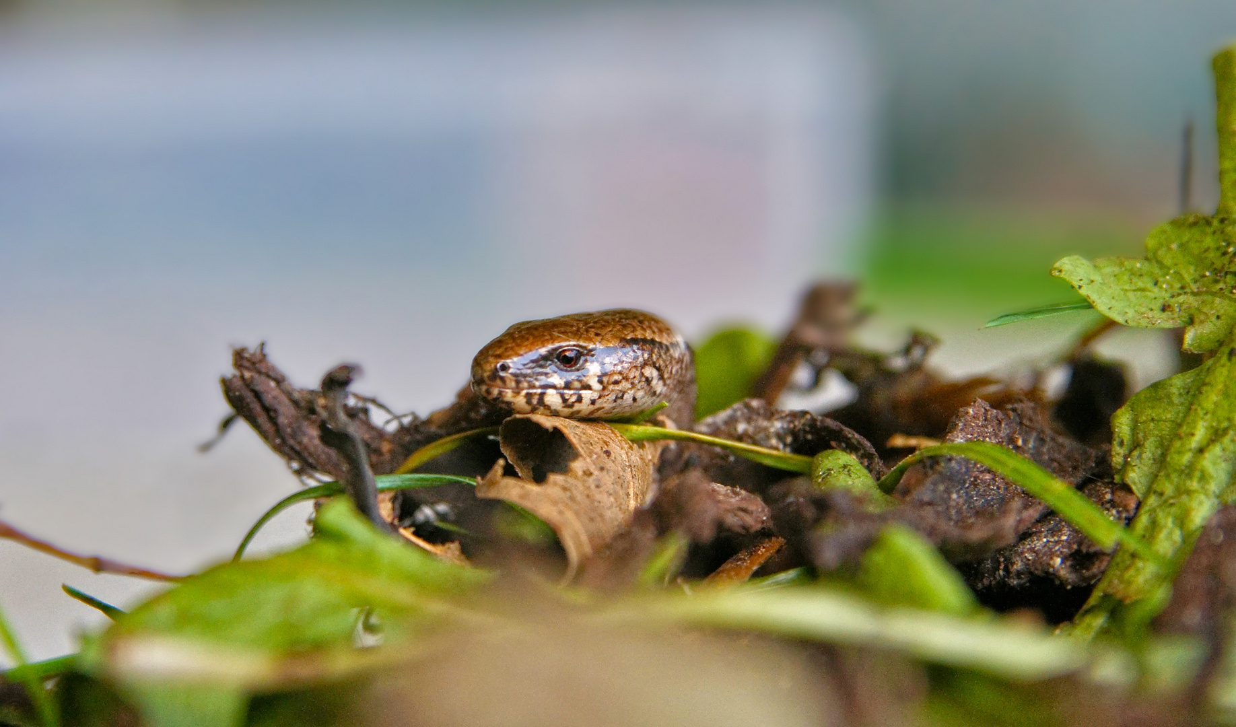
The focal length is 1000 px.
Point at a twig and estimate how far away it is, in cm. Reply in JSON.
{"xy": [349, 444], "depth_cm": 6.2}
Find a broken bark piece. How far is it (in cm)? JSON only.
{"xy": [304, 418], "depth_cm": 7.4}
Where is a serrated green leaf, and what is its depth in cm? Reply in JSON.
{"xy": [1151, 428], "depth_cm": 6.7}
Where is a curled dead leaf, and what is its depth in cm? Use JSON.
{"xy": [572, 478], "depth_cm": 6.2}
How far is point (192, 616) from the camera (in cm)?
4.9
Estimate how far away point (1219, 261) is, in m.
0.069
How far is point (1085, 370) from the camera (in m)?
0.099
